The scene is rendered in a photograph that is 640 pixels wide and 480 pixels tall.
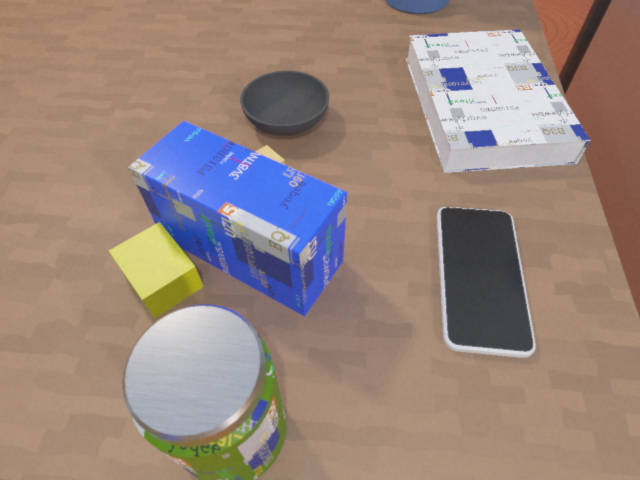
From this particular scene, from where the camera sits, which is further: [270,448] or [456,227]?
[456,227]

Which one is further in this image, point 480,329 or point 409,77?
point 409,77

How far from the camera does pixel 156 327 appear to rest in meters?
0.23

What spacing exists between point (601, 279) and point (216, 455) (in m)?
0.34

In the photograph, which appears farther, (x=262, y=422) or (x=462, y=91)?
(x=462, y=91)

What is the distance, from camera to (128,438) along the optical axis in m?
0.32

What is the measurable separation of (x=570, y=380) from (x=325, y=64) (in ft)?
1.45

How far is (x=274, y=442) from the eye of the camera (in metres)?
0.28

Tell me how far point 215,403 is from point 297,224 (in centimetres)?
13.6

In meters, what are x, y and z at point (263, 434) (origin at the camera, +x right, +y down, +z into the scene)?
(-0.030, 0.104, 0.246)

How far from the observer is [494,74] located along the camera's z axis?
508mm

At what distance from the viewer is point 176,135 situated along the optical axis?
14.42 inches

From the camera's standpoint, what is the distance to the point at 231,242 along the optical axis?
343 millimetres

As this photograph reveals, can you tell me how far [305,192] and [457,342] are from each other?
162 mm

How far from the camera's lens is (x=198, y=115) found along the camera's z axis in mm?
522

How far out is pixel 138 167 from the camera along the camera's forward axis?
345 millimetres

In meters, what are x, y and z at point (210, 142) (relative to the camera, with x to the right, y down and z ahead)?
(-0.086, -0.077, 0.361)

